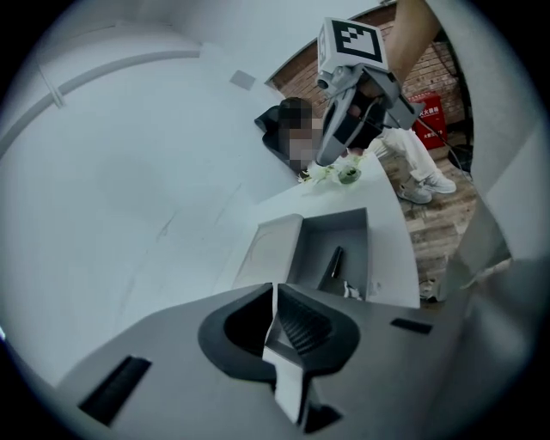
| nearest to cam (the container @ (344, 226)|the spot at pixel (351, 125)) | the spot at pixel (351, 125) |
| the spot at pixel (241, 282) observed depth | 26 centimetres |
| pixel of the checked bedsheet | checked bedsheet not found |
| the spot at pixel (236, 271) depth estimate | 45 centimetres |
